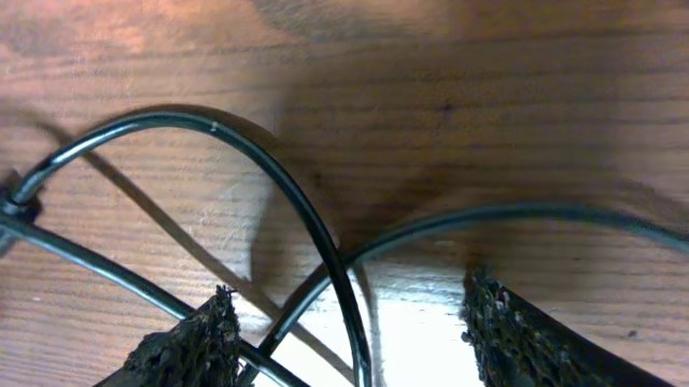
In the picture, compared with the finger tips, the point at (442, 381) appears lower.
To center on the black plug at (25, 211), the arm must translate left.
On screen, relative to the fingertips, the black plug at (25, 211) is higher.
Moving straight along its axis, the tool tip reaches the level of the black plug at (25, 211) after 32mm.
